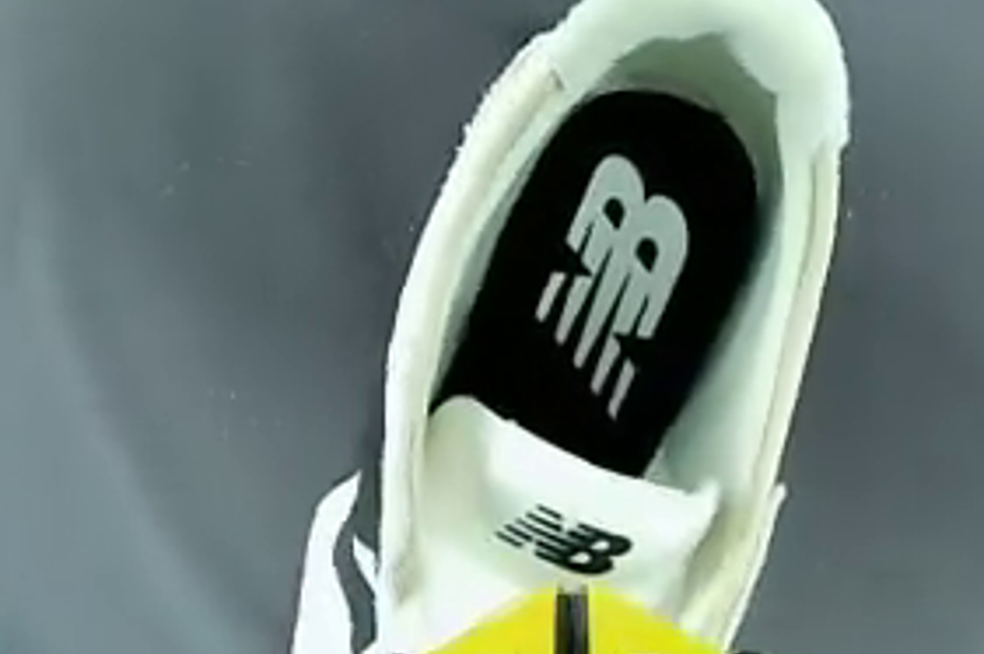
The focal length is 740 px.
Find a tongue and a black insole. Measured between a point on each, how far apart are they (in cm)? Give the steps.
Tongue: at (516, 515), depth ~ 12.3 cm
Black insole: at (625, 250), depth ~ 18.0 cm
Offset in the image plane ~ 5.4 cm
Depth offset = 18.0 - 12.3 = 5.7 cm
Total distance = sqrt(offset in the image plane**2 + depth offset**2) = sqrt(5.4**2 + 5.7**2) = 7.9 cm
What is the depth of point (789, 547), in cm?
22.6
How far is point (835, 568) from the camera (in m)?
0.23
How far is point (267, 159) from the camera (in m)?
0.22
